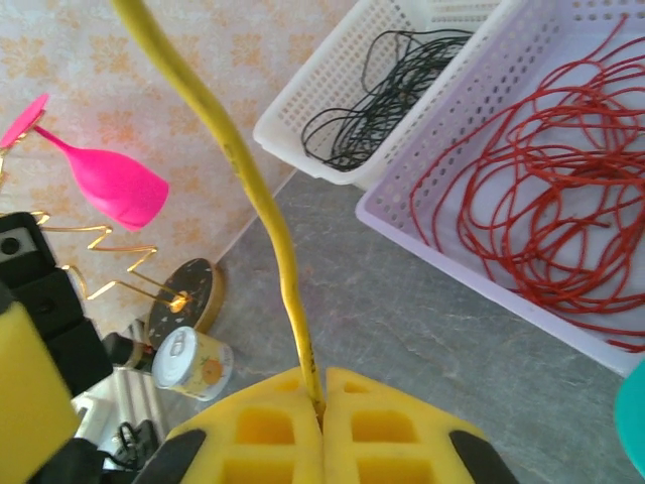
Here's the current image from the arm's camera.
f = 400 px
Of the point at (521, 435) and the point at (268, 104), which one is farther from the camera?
the point at (268, 104)

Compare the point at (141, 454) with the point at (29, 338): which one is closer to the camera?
the point at (29, 338)

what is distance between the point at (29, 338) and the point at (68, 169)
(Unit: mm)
558 millimetres

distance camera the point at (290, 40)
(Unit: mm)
623 millimetres

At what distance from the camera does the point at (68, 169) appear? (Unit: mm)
540 millimetres

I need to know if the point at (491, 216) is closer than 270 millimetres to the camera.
no

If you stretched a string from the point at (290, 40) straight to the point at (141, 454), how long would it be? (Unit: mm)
622 millimetres

